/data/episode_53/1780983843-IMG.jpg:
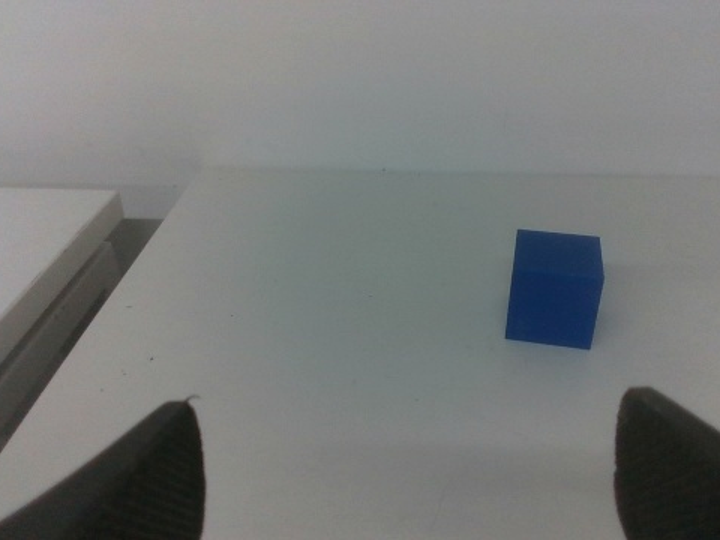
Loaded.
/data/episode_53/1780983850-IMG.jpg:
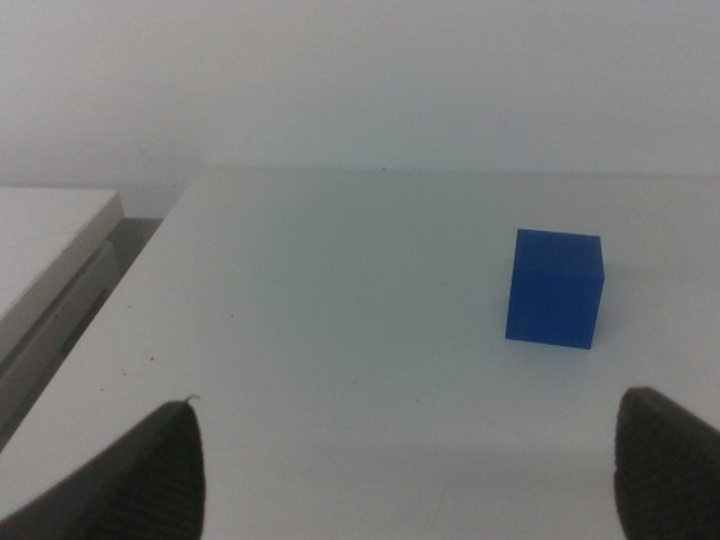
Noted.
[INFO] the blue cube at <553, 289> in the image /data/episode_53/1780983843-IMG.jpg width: 50 millimeters
